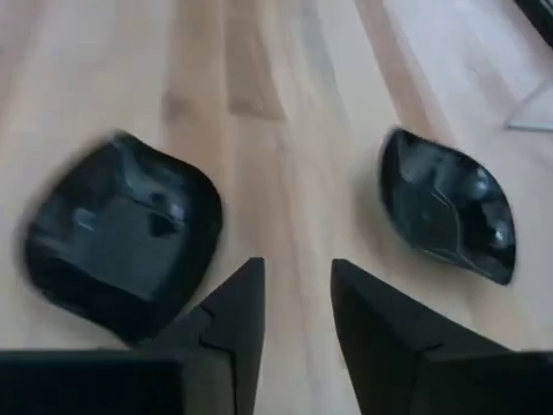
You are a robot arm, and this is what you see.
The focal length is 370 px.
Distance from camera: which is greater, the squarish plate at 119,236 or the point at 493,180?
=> point at 493,180
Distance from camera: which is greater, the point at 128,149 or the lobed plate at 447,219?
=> lobed plate at 447,219
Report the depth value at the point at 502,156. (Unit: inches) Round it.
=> 12
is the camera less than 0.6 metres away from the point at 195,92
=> Yes
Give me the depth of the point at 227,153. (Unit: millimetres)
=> 237
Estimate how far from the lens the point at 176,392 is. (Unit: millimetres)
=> 36
